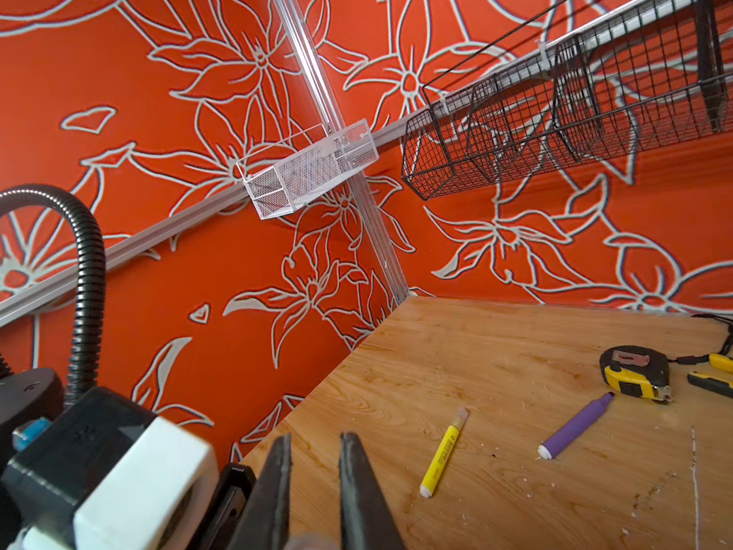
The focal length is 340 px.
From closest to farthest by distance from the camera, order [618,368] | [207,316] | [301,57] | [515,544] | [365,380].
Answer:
[515,544] → [618,368] → [207,316] → [365,380] → [301,57]

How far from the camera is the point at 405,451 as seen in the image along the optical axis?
518 millimetres

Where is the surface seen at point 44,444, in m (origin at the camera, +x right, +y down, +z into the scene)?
(-0.088, 0.044, 0.081)

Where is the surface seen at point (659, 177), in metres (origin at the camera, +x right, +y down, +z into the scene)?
(0.394, -0.127, 0.524)

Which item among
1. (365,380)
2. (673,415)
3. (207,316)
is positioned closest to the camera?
(673,415)

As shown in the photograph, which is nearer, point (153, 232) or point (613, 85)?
point (613, 85)

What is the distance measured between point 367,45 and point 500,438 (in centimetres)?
68.8

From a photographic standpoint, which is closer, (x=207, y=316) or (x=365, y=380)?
(x=207, y=316)

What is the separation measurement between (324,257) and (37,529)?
74.3cm

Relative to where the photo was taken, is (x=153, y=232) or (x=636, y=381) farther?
(x=153, y=232)

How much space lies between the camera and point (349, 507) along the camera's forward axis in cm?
6.8

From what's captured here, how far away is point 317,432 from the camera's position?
0.616 m

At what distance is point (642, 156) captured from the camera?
1.718 feet

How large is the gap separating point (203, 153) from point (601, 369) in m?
0.723

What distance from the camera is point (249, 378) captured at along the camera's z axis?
0.687 metres

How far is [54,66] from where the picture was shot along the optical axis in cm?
45.8

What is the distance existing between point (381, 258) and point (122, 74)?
2.244 ft

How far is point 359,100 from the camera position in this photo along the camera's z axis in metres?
0.752

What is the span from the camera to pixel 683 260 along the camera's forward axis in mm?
556

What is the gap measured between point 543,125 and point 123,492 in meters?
0.649

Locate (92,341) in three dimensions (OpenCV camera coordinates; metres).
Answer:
(-0.105, 0.024, 0.115)

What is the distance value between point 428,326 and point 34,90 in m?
0.819

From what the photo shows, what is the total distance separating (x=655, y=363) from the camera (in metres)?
0.465
